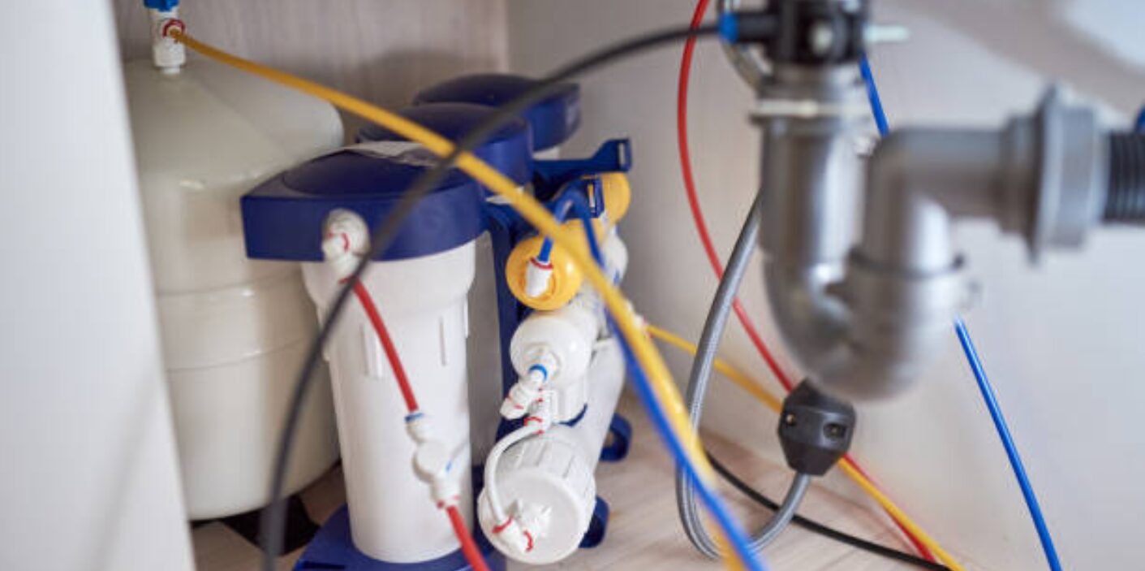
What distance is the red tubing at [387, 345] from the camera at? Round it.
101 cm.
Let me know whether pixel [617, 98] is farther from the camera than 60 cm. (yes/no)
Yes.
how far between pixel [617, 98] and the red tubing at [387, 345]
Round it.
58 cm.
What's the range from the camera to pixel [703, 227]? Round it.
137 cm.
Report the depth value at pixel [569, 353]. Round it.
114 cm.
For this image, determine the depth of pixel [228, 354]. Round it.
115 cm.
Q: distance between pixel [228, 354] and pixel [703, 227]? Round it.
53 cm.
